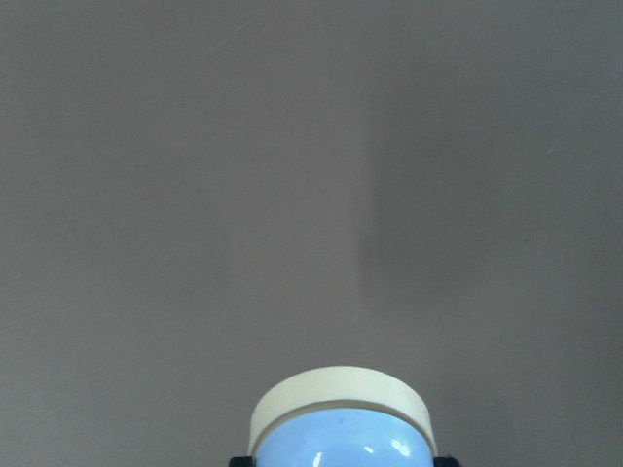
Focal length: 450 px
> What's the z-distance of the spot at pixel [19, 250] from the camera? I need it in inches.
8.9 inches
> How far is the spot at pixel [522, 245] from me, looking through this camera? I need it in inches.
10.2 inches
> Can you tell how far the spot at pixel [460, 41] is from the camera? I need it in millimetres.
238 millimetres
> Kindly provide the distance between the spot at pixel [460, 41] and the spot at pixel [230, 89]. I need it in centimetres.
12.3 centimetres
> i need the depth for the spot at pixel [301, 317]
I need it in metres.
0.250 metres
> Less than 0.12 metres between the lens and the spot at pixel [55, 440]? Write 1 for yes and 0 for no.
0
